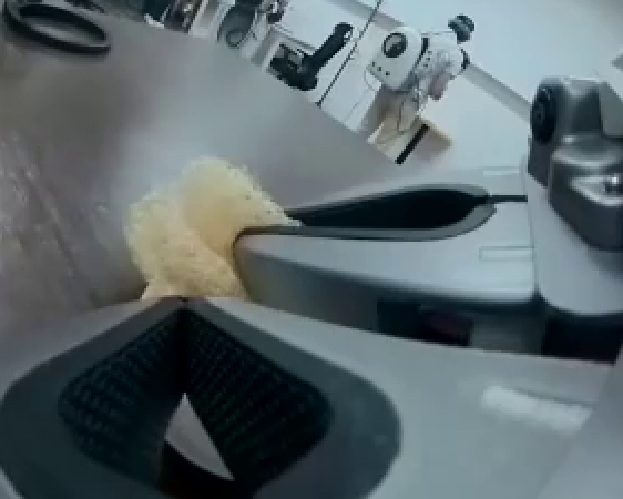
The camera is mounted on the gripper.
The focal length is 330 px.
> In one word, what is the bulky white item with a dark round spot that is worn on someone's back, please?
Backpack
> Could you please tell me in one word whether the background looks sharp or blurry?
Blurry
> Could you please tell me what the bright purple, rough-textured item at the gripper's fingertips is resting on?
The rough-textured item is pale yellow rather than purple, and it is on a grey surface.
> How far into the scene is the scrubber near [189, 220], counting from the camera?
4.9 inches
